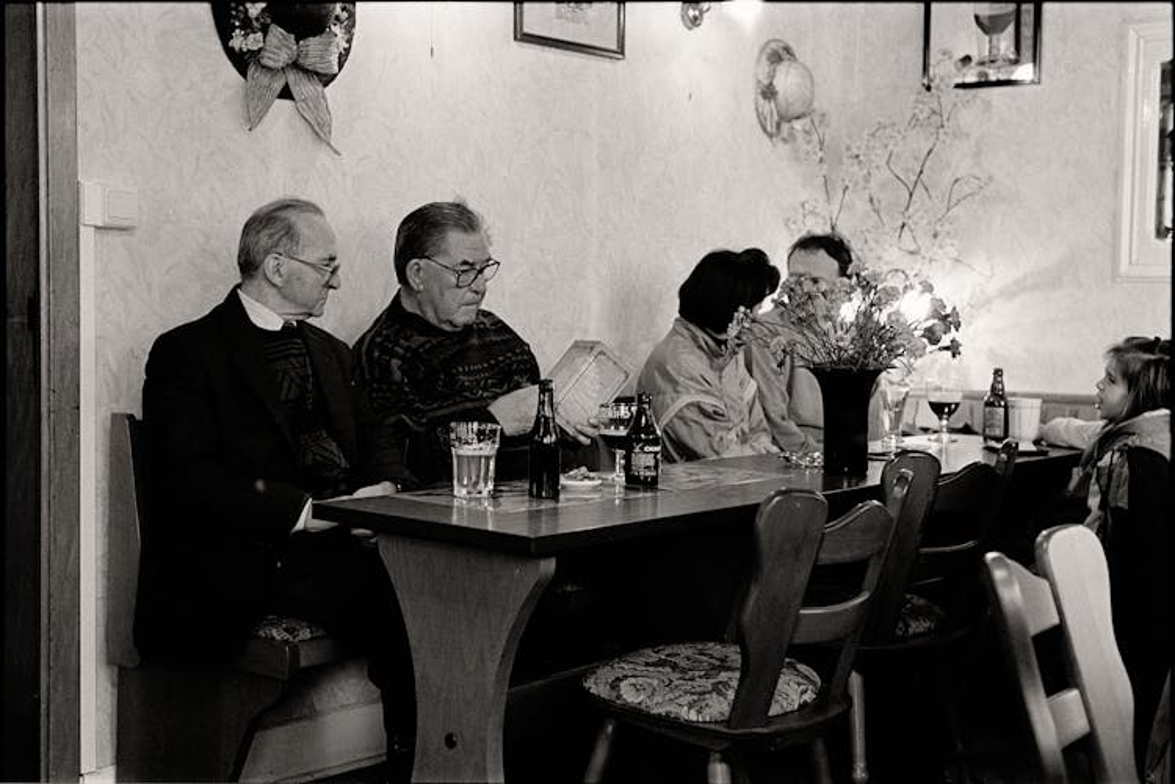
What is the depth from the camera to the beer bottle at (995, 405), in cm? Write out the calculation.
Edge pixels: (995, 367), (995, 443)
Real span parallel to the image plane ≈ 24.0 cm
Apparent span = 443 - 367 = 76 px
Focal length ≈ 1370 px
Distance = focal length × real span / apparent span = 1370 × 24.0 / 76 = 432.6 cm
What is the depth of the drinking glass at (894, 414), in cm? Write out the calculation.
Edge pixels: (897, 367), (886, 452)
Real span parallel to the image plane ≈ 26.0 cm
Apparent span = √((897 - 886)² + (452 - 367)²) = 86 px
Distance = focal length × real span / apparent span = 1370 × 26.0 / 86 = 414.2 cm
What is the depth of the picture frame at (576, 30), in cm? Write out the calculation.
Edge pixels: (513, 29), (626, 29)
Real span parallel to the image plane ≈ 37.7 cm
Apparent span = 626 - 513 = 113 px
Distance = focal length × real span / apparent span = 1370 × 37.7 / 113 = 457.1 cm
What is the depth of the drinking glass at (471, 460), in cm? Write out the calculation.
Edge pixels: (475, 420), (475, 498)
Real span parallel to the image plane ≈ 15.7 cm
Apparent span = 498 - 420 = 78 px
Distance = focal length × real span / apparent span = 1370 × 15.7 / 78 = 275.8 cm
